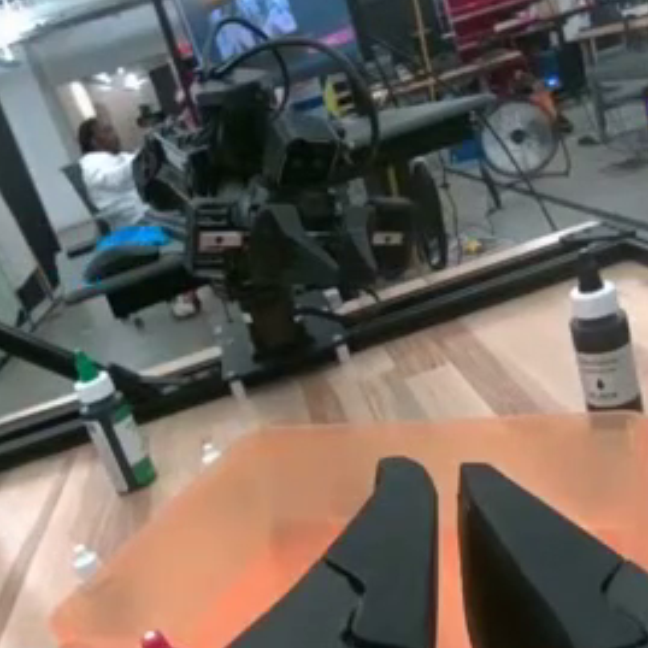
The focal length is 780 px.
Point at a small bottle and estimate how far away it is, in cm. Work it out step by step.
Pixel: (102, 401)
Edges: (80, 351), (137, 487)
Span in the image = sqrt((137 - 80)**2 + (487 - 351)**2) = 147 px
Real span ~ 11.6 cm
Distance = focal length * real span / span in the image = 780 * 11.6 / 147 = 61.6 cm
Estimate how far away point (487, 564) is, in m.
0.09
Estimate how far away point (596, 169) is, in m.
4.61
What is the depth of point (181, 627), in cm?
41.5
